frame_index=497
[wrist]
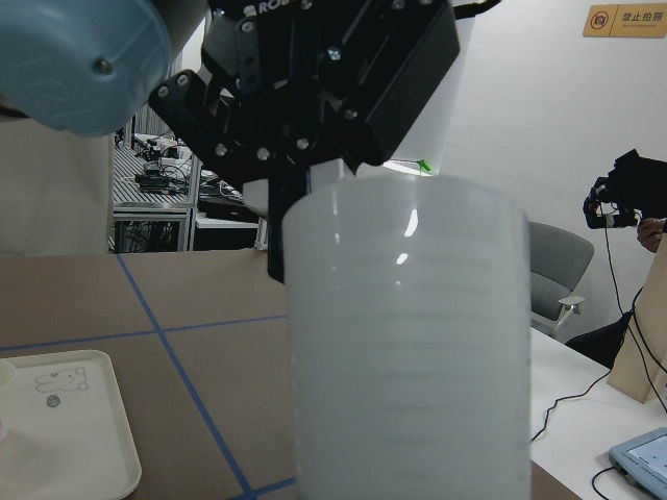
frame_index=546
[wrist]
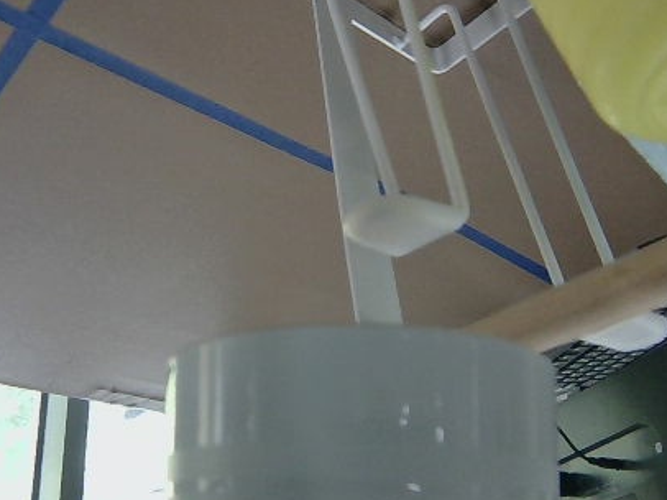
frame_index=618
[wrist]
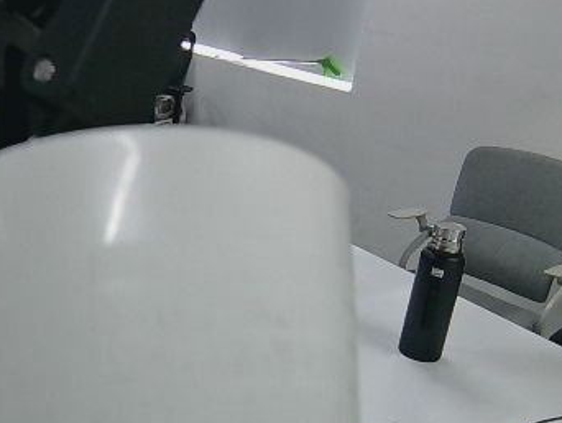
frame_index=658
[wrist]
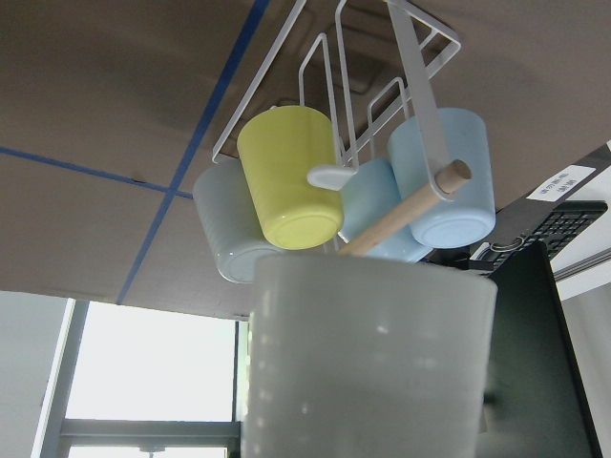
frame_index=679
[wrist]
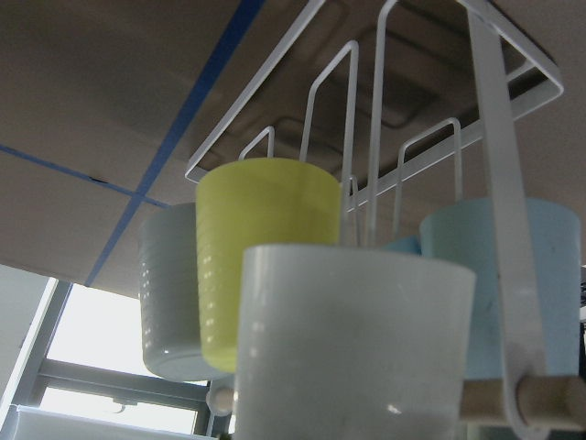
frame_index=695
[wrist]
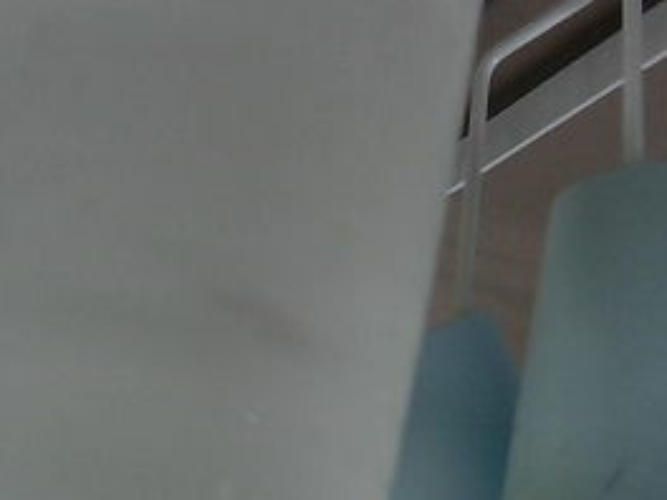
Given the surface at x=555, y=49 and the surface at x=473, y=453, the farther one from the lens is the surface at x=555, y=49.
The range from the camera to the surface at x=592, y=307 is 0.2m.
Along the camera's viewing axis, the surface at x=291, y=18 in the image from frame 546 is 0.3m out.
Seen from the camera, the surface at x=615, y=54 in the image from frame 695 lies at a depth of 0.3m.
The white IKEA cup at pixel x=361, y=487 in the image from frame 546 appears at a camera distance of 0.1m.
